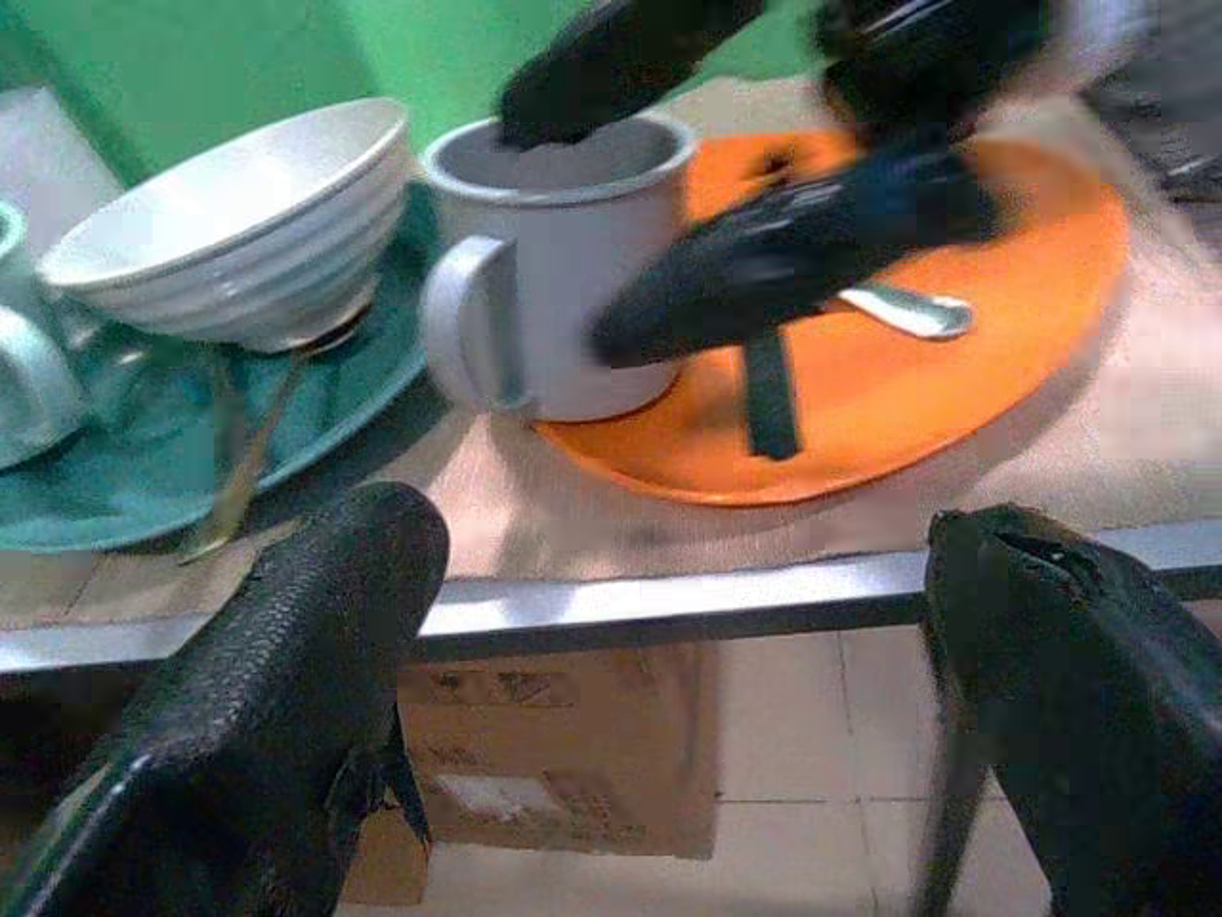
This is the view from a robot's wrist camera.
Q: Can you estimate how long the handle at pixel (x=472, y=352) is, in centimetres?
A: 4.5
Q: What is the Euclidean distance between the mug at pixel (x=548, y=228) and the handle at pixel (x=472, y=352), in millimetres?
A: 39
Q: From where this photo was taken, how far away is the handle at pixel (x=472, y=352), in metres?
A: 0.209
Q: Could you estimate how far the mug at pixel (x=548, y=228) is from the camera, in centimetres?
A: 20.2
